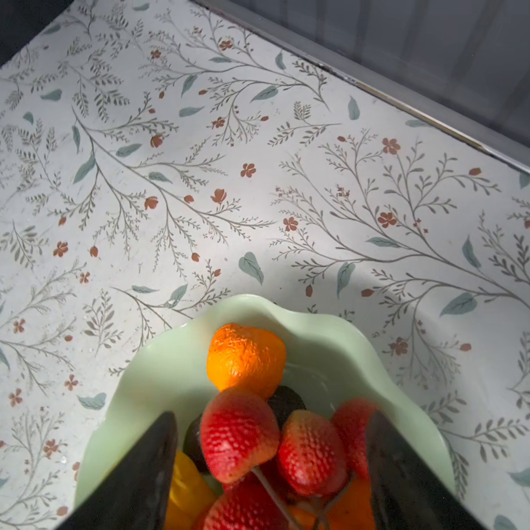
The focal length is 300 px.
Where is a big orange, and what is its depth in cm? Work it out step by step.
Location: (245, 361)
Edge pixels: (208, 353), (283, 369)
Size in pixels = √((283 - 208)² + (369 - 353)²) = 77 px
True size ≈ 4.9 cm
Distance from the camera = focal length × true size / size in pixels = 300 × 4.9 / 77 = 19.1 cm
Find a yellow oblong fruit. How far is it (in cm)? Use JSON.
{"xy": [192, 495], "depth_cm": 18.3}
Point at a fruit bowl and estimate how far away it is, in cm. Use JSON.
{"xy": [333, 367], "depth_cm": 20.8}
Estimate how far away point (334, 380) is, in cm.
21.4
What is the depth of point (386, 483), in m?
0.080
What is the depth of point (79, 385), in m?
0.269
